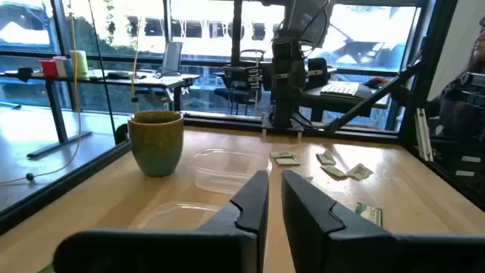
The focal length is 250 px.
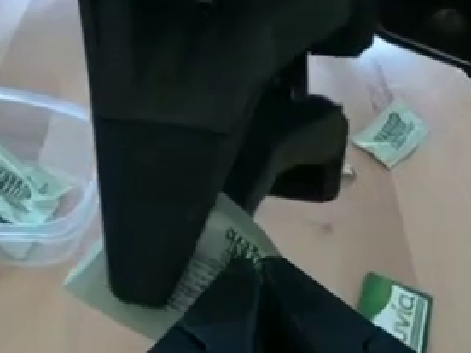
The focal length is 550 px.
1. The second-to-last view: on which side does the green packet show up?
Right
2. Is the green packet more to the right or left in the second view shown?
Right
